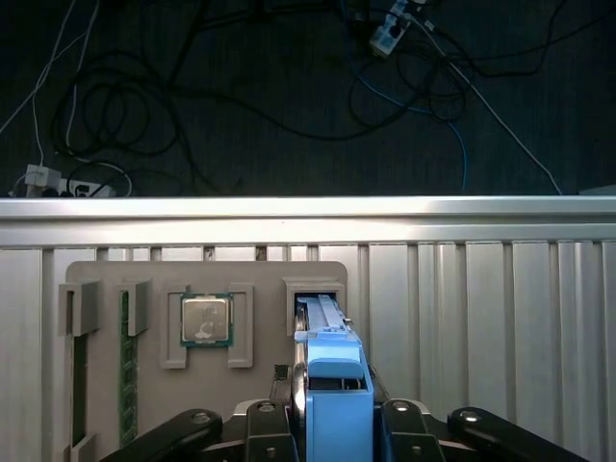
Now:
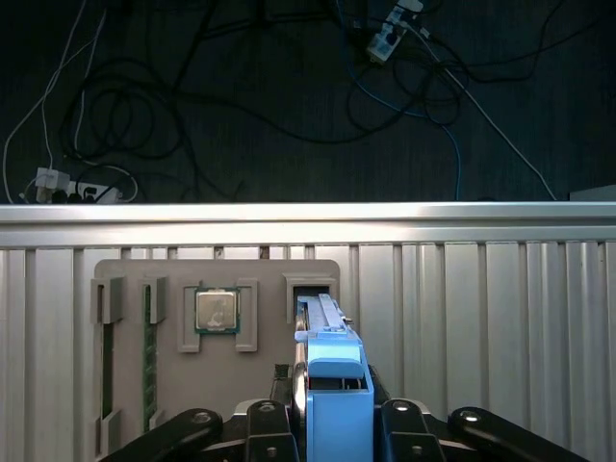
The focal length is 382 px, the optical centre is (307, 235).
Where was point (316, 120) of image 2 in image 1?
[316, 116]
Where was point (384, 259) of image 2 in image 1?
[397, 260]
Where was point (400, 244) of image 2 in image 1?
[416, 244]
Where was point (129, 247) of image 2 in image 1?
[106, 247]
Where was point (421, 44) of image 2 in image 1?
[425, 37]
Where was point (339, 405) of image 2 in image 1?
moved
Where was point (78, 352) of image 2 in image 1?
[47, 368]
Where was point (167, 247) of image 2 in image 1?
[151, 247]
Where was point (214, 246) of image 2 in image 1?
[203, 246]
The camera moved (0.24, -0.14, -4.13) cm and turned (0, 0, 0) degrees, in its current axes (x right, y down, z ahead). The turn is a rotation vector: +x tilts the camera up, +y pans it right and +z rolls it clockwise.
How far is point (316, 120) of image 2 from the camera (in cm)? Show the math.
Match in image 1: (316, 116)
Lens distortion: small
Corrected for the turn = (316, 116) rotated by (0, 0, 0) degrees = (316, 116)
Shift in y = 116 - 120 = -4 px, too small to triangulate
Estimated depth ≈ 117.7 cm
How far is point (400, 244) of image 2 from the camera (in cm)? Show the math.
Match in image 1: (416, 244)
Lens distortion: small
Corrected for the turn = (416, 244) rotated by (0, 0, 0) degrees = (416, 244)
Shift in x = 416 - 400 = 16 px
Pixels from centre = 416 - 307 = 109 px
Depth = (focal length * move right - pixels from centre * move ahead) / shift = (382 * 0.24 - 109 * (-4.13)) / 16 = (91.68 - (-450.17)) / 16 = 541.85 / 16 = 33.9 cm
